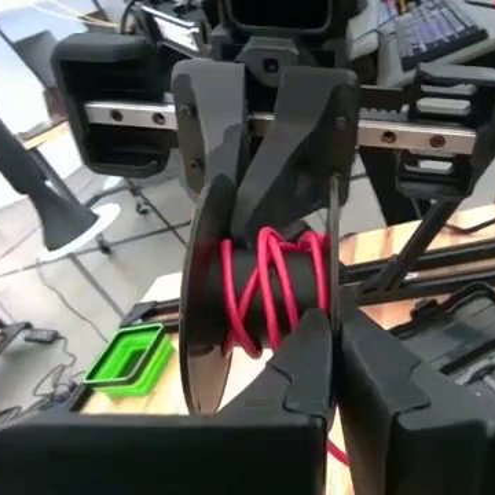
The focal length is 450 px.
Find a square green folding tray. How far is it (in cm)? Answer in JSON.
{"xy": [125, 373], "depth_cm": 73.2}
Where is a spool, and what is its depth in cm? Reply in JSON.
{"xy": [204, 327], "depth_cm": 11.8}
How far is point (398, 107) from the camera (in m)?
0.189
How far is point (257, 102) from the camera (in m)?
0.189
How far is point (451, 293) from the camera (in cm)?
57.3
